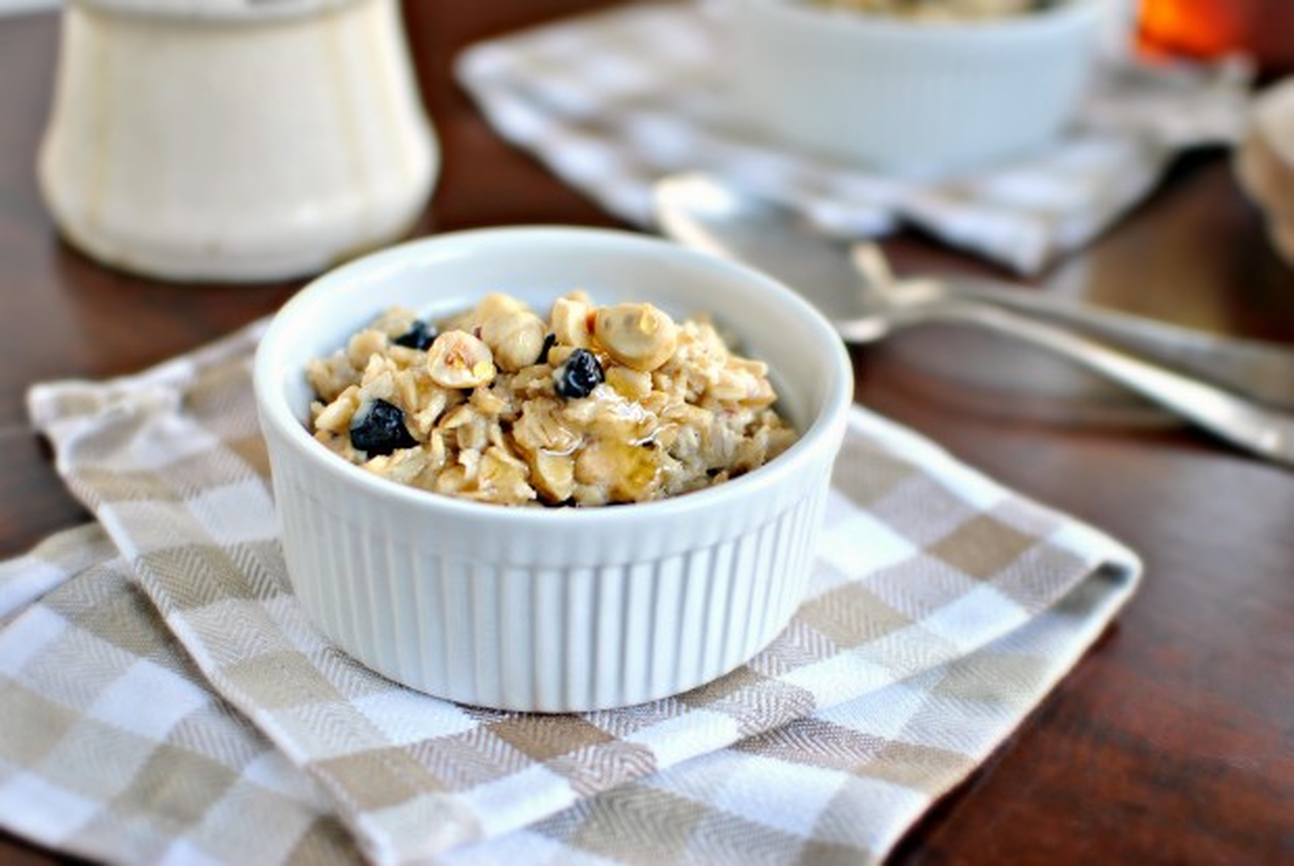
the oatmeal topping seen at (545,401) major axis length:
8cm
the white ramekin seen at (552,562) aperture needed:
9cm
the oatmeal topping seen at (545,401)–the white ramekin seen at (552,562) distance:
4cm
